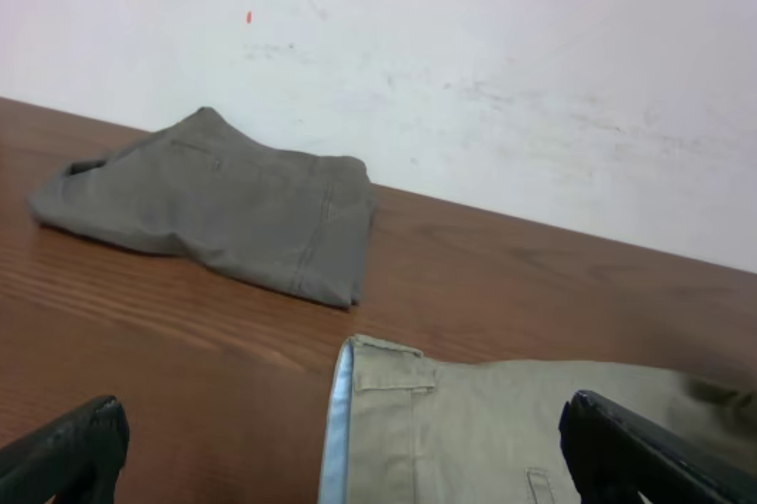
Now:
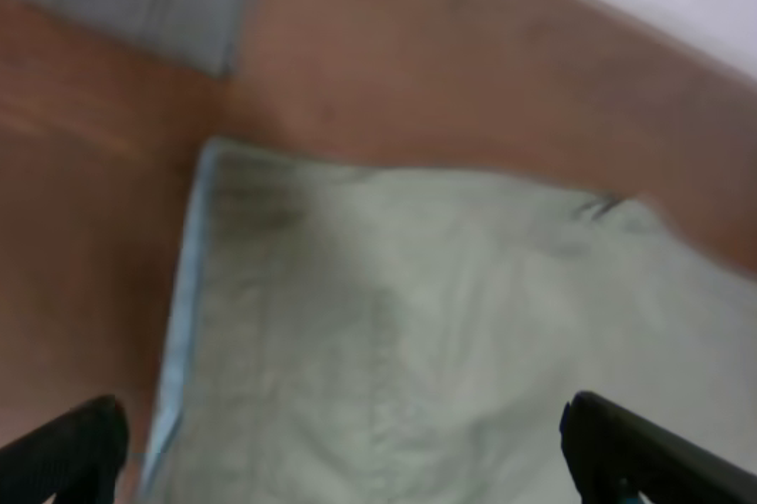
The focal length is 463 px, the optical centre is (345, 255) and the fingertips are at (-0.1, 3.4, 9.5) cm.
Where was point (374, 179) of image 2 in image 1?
[492, 367]
